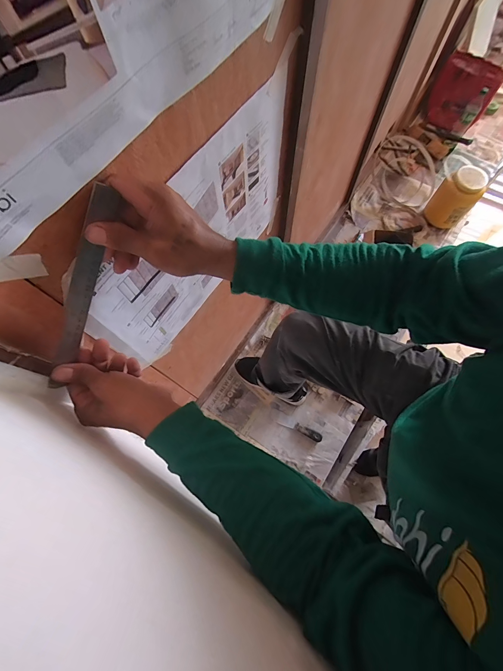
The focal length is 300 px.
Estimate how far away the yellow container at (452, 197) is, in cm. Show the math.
Endpoints: (480, 168), (430, 225)
Physical size ≈ 31.7 cm
Size in pixels = √((480 - 430)² + (225 - 168)²) = 76 px
Depth = focal length · physical size / size in pixels = 300 · 31.7 / 76 = 125.1 cm
